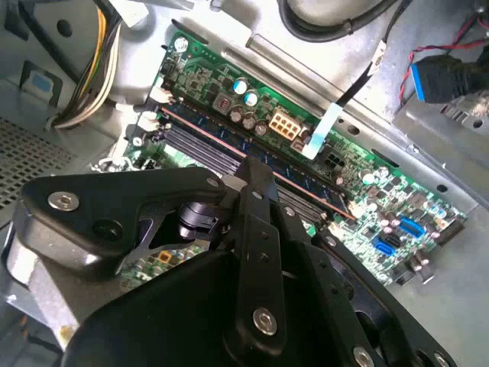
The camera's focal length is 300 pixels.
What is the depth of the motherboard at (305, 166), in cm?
21.7
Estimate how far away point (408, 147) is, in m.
0.203
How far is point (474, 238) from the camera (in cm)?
21.4
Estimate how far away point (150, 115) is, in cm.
19.6
